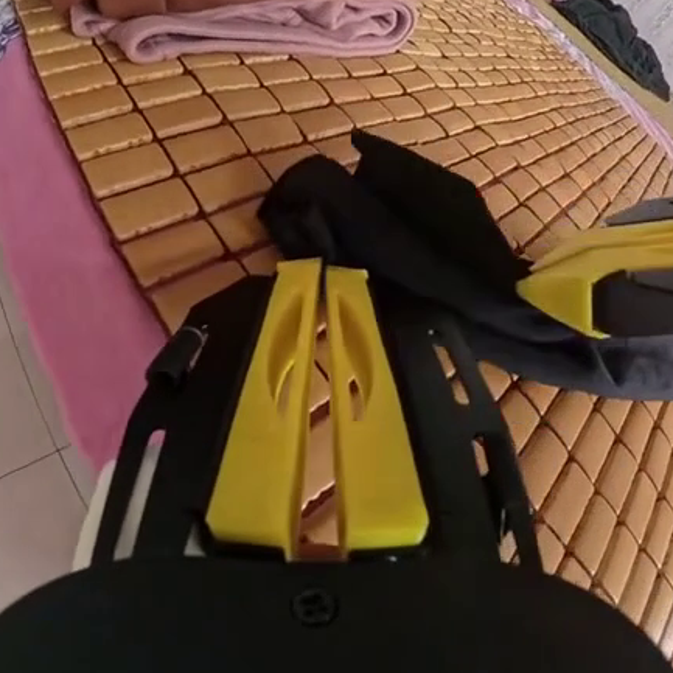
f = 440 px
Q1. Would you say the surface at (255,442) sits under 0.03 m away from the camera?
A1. nope

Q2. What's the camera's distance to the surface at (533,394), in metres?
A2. 0.245 m

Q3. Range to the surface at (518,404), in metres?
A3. 0.238 m

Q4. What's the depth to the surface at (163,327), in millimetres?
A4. 179 mm

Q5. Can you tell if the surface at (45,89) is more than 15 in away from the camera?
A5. nope

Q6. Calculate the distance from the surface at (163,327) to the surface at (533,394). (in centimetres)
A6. 20.5 cm

